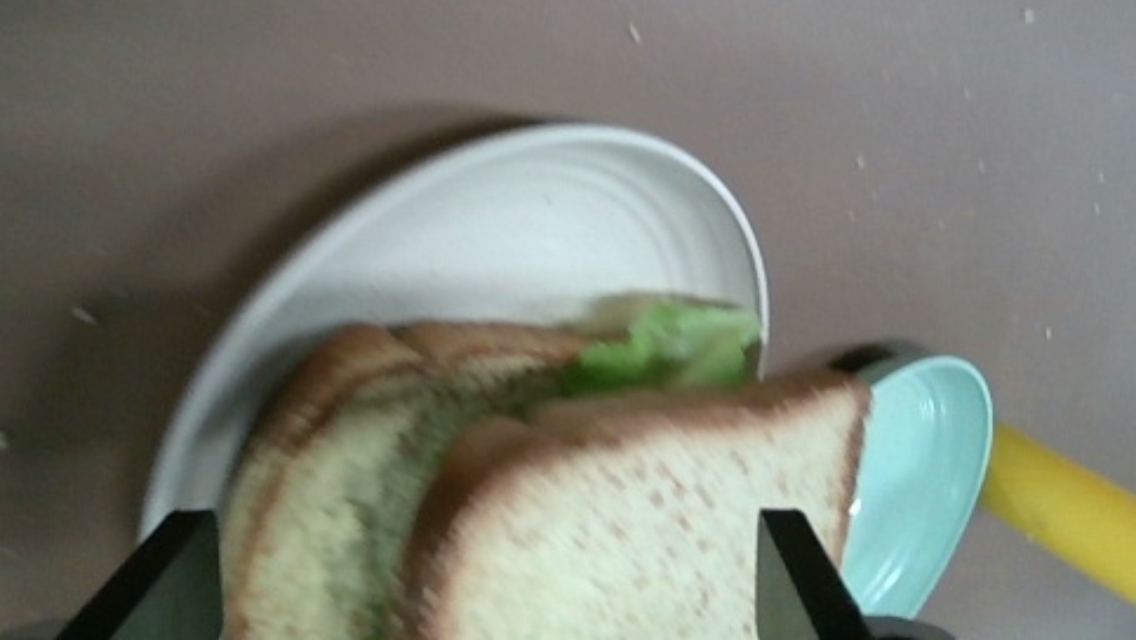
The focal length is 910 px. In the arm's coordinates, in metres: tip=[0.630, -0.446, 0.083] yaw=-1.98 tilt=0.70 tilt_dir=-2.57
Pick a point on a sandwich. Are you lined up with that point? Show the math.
Sandwich: pixel (490, 521)
Spot straight below the gripper: (316, 323)
Offset right in the image ~ 0.011 m
Offset up in the image ~ -0.023 m
Image right, in the arm's axes = (cos(yaw), sin(yaw)) = (cos(-1.98), sin(-1.98)) = (-0.398, -0.917)
Image up, in the arm's axes = (-sin(yaw), cos(yaw)) = (0.917, -0.398)
Move = offset right * image right + offset up * image up = 0.011 * (-0.398, -0.917) + (-0.023) * (0.917, -0.398) = (-0.025, -0.001) m
Target = tip + move = (0.630, -0.446) + (-0.025, -0.001) = (0.605, -0.447) m
Length of the move = sqrt((-0.025)**2 + (-0.001)**2) = 0.025 m
Lined up (within 0.02 m)? 0.025 >= 0.02, so no
